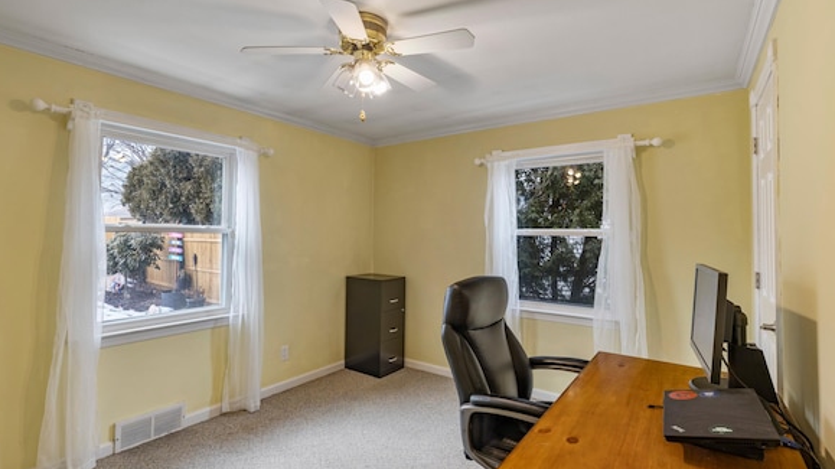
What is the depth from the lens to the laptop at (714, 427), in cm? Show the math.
Edge pixels: (663, 430), (779, 430)
Real span parallel to the image plane ≈ 31.0 cm
Span in the image = 779 - 663 = 116 px
Focal length ≈ 400 px
Depth = focal length · real span / span in the image = 400 · 31.0 / 116 = 106.9 cm
